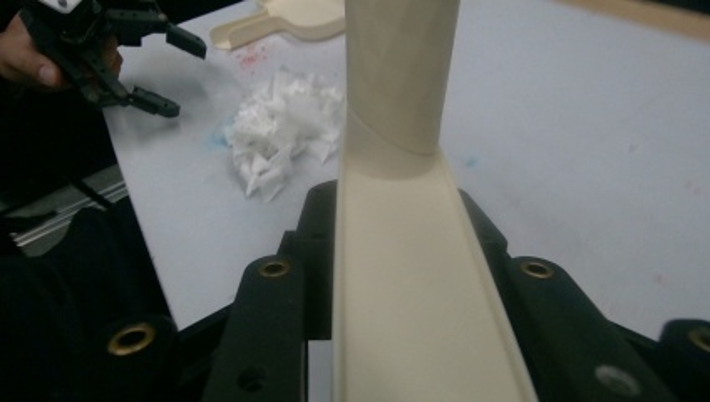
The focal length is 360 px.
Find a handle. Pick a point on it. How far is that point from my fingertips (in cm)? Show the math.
Where the fingertips would meet: at (382, 228), depth ≈ 11.2 cm
Handle: at (230, 36), depth ≈ 43.1 cm
Ahead = object depth − fingertip depth = 43.1 − 11.2 = 31.9 cm
Right of the fingertips ≈ -15.6 cm
Down from the fingertips ≈ -20.6 cm
Distance = √(ahead² + right² + down²) = √(31.9² + (-15.6)² + (-20.6)²) = 41.1 cm
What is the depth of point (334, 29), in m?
0.424
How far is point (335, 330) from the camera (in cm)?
6.5
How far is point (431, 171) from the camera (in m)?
0.100
